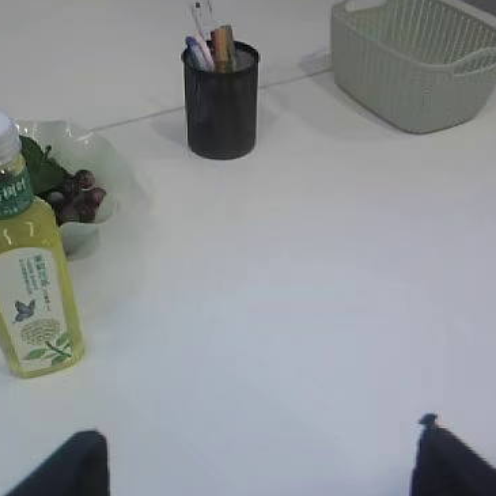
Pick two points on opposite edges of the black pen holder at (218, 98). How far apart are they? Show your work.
Physical size ≈ 7.9 cm
Opposite edges: (184, 104), (256, 98)
Apparent size = √((256 - 184)² + (104 - 98)²) = 72 px
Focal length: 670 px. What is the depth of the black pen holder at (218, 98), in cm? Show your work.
Distance from the camera = focal length · physical size / apparent size = 670 · 7.9 / 72 = 73.5 cm
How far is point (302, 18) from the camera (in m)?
1.055
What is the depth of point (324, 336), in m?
0.562
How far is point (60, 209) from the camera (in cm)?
61.9
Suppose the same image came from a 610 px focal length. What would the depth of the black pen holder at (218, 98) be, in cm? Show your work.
Distance from the camera = focal length · physical size / apparent size = 610 · 7.9 / 72 = 66.9 cm
